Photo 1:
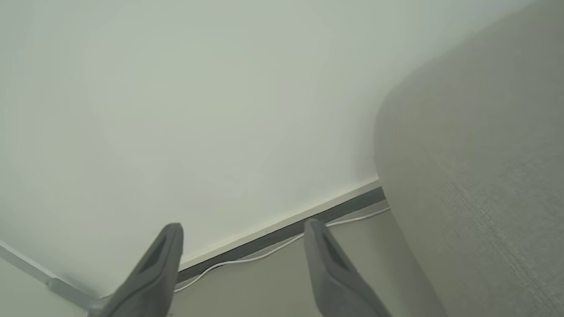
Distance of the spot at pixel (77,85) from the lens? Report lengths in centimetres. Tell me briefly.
It's 54.7 cm away.

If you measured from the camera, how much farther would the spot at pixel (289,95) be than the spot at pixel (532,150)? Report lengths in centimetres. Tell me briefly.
35.8 cm more distance.

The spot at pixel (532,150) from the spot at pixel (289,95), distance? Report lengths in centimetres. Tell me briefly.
I'd say 41.8 cm.

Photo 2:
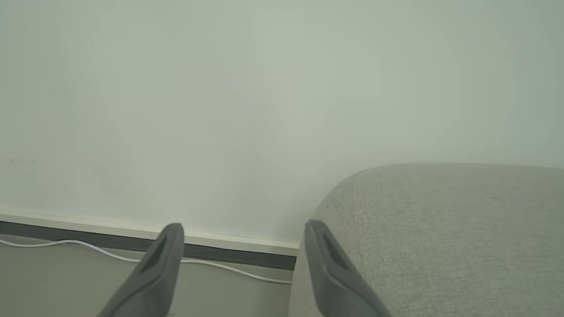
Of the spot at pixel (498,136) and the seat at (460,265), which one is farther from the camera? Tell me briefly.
The spot at pixel (498,136), by depth.

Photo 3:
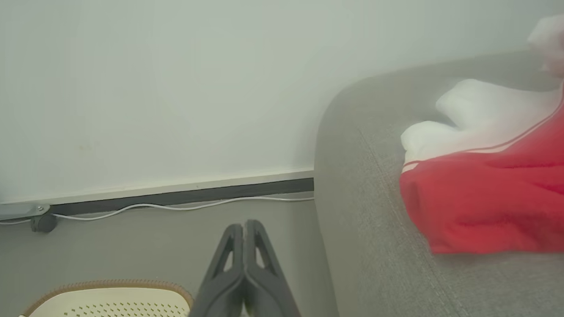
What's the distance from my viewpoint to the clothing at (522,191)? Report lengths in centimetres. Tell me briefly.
I'd estimate 18.9 cm.

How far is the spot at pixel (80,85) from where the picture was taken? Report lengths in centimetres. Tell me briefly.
Looks like 63.8 cm.

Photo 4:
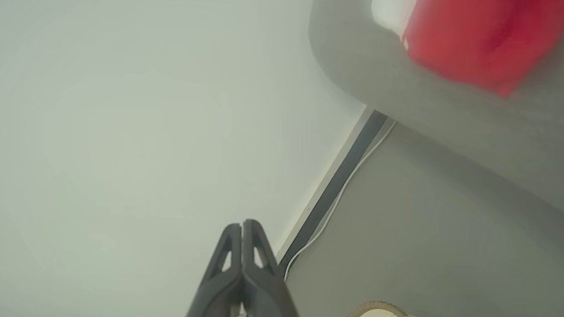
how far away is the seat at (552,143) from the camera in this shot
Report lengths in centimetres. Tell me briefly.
Roughly 17.8 cm from the viewpoint.

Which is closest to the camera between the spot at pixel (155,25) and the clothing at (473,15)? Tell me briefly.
The clothing at (473,15), it seems.

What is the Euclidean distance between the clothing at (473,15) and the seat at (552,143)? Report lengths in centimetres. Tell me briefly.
It comes to 8.2 cm.

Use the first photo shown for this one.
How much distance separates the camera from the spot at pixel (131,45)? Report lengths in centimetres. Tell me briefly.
Its depth is about 52.8 cm.

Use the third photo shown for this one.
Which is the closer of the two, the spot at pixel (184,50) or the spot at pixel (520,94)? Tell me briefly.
That would be the spot at pixel (520,94).

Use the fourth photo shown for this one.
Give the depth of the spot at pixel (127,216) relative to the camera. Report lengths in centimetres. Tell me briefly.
Approximately 68.4 cm.

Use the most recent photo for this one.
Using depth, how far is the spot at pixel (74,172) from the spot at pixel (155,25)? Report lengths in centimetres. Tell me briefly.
It's about 35.1 cm.

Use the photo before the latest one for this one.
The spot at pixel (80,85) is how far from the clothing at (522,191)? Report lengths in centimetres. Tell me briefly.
Looks like 75.9 cm.

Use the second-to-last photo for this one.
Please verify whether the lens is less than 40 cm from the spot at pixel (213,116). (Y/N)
N

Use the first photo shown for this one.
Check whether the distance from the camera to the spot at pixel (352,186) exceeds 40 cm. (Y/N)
Y

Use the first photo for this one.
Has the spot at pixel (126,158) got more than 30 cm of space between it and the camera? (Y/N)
Y

